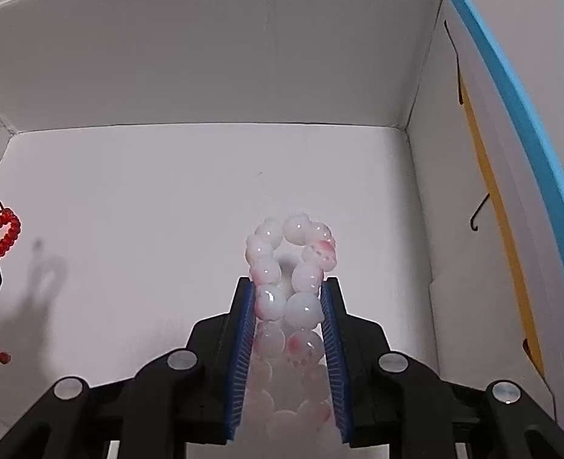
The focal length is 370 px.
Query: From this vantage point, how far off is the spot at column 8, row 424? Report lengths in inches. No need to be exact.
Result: I'd estimate 6 in.
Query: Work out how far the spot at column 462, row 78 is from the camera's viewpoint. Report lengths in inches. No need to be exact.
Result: Looks like 6 in.
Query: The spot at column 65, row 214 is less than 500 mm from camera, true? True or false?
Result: true
